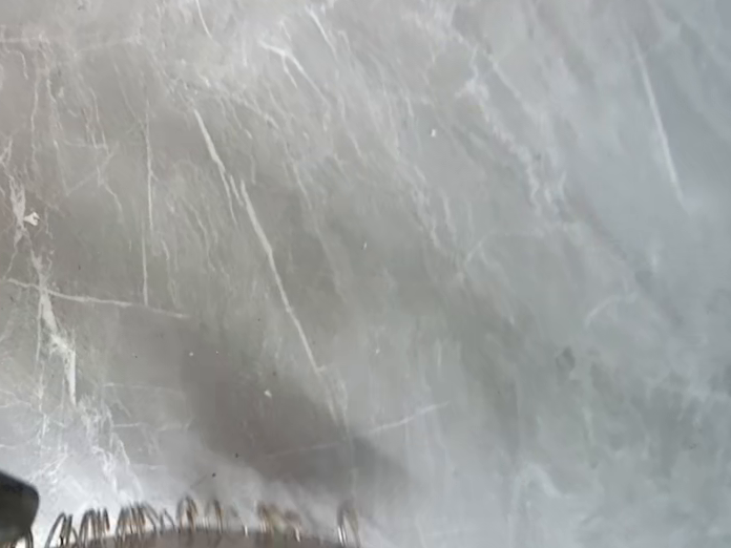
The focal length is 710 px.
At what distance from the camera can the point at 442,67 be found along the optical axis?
1.063 feet

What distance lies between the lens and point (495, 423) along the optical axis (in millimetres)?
296

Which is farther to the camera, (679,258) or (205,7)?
(205,7)

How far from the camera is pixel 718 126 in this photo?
0.319m

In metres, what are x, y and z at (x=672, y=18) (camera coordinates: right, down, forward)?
(0.111, -0.093, 0.328)

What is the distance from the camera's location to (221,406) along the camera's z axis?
0.966 feet

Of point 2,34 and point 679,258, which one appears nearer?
point 679,258

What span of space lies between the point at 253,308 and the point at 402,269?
0.062 metres

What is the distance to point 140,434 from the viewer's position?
0.292 meters

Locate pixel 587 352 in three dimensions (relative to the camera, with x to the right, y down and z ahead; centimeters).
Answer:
(7.6, 2.7, 30.2)

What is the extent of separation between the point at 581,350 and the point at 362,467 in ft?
0.296

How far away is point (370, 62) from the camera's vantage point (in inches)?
12.78

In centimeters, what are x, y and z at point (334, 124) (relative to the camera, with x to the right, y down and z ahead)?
(-1.6, -6.1, 31.9)

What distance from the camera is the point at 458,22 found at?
32.8 centimetres

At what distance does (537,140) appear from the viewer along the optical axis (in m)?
0.318

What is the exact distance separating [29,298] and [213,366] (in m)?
0.093

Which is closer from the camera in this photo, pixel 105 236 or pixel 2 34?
pixel 105 236

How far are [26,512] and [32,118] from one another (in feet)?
0.825

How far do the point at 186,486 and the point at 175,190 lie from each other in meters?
0.123

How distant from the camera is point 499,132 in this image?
12.54 inches
